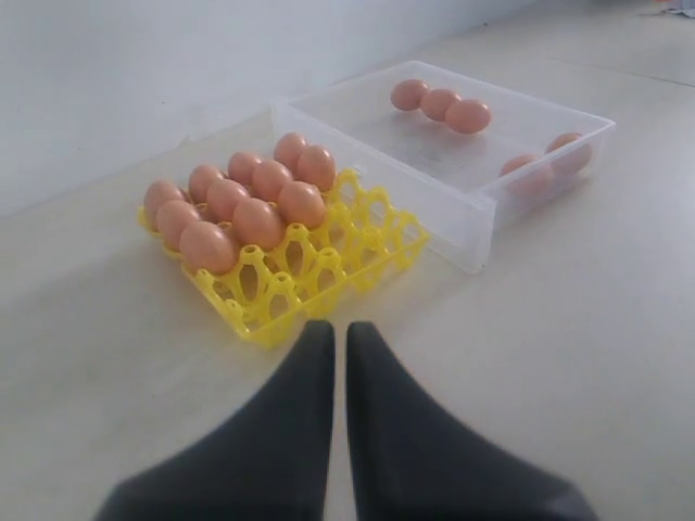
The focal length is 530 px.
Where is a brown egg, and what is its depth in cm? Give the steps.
Pixel: (406, 94)
Edges: (400, 108), (416, 80)
Size in pixels = √((416 − 400)² + (108 − 80)²) = 32 px
Physical size ≈ 3.8 cm
Depth = focal length × physical size ÷ size in pixels = 530 × 3.8 ÷ 32 = 62.9 cm
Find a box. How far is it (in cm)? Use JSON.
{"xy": [392, 138], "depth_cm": 60.6}
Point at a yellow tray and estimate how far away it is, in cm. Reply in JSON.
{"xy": [365, 236], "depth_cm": 39.6}
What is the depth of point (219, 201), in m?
0.41
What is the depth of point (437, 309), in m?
0.36
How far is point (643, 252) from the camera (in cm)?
40.4
